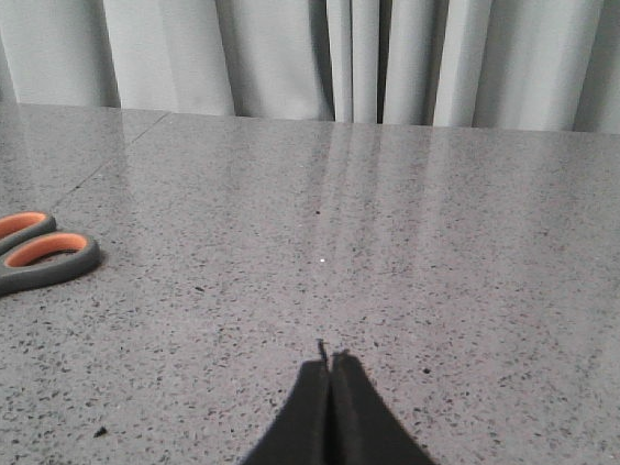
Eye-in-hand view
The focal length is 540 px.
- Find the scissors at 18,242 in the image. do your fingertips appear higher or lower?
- lower
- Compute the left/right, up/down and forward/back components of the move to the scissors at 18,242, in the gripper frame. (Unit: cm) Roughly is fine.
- 17cm to the left, then 3cm down, then 19cm forward
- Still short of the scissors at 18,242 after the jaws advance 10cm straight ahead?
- yes
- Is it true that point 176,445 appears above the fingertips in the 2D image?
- no
